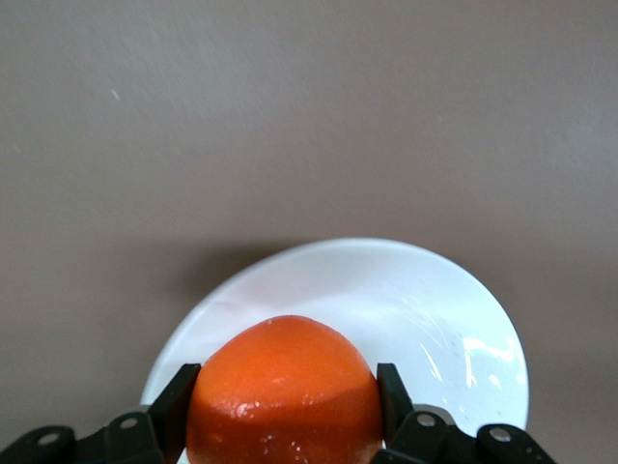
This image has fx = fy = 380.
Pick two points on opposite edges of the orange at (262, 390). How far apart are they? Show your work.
True span ≈ 6.7 cm
Edges: (194, 390), (378, 390)
Apparent span = 378 - 194 = 184 px
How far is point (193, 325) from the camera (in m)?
0.198
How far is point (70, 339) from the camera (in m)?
0.206
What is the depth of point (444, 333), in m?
0.233
